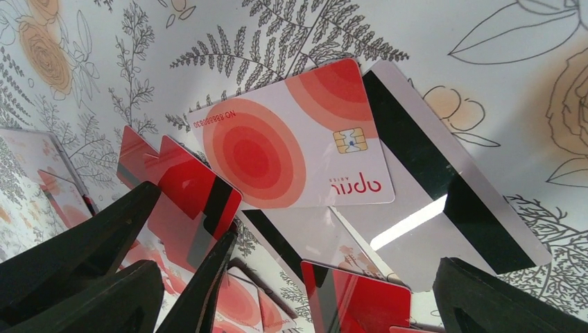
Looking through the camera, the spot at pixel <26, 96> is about 20.4 cm away.
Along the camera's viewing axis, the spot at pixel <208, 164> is 15.1 cm out.
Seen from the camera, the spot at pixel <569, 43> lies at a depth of 6.9 cm.
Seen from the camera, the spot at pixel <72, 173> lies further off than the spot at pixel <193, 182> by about 6.8 cm.
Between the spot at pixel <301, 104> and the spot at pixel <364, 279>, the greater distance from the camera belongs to the spot at pixel <364, 279>.
